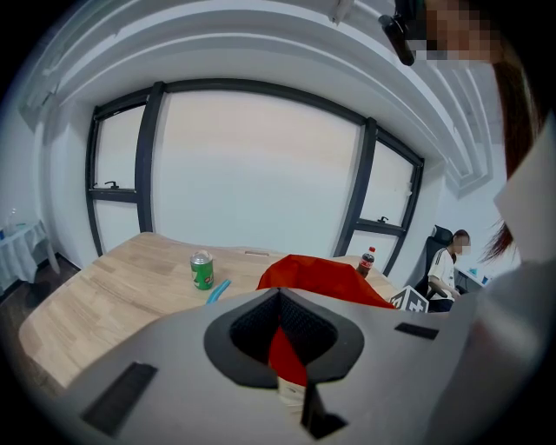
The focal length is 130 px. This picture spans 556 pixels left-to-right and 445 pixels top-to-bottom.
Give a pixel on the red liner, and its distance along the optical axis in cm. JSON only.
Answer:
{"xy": [321, 279], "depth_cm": 20.0}

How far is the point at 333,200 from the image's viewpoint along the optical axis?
39.36 inches

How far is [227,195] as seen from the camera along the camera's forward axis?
2.908ft

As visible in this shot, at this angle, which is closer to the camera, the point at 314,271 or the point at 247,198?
the point at 314,271

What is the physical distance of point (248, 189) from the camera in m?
0.891

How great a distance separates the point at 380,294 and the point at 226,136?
1242 mm

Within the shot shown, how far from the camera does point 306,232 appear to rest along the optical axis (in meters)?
1.052

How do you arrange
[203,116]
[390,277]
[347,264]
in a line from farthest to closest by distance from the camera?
[390,277], [203,116], [347,264]

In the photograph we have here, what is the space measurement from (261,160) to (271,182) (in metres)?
0.172

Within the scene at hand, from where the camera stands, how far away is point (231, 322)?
58mm

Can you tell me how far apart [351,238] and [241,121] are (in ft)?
4.251

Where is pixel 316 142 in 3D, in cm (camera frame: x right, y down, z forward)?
(29.1, -60.4, 84.4)

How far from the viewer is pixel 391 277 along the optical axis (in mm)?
1268

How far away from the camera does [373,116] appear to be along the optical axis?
71.4 cm

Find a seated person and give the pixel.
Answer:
(447,269)

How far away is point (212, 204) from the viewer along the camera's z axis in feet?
2.924

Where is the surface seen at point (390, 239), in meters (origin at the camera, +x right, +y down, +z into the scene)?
(1.292, 0.166, 1.216)

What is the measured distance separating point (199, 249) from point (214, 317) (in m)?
0.613

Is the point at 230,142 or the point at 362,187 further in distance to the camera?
the point at 362,187
